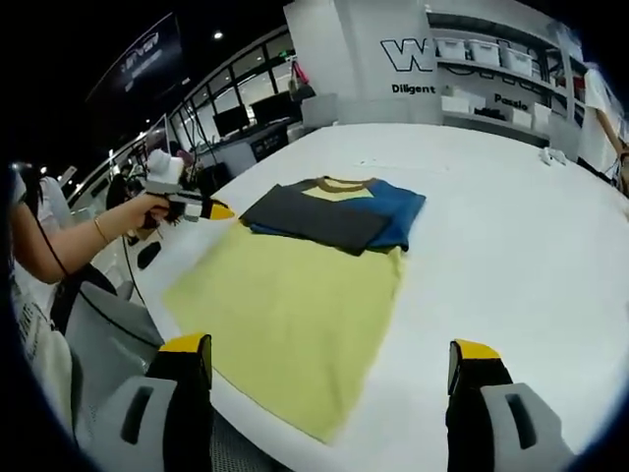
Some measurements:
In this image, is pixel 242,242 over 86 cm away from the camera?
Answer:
no
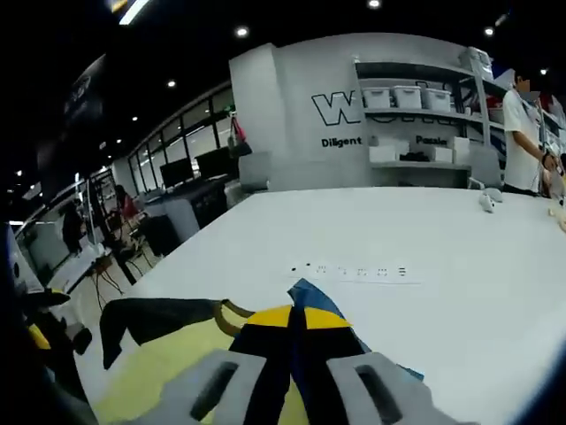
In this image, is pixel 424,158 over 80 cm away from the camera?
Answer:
yes
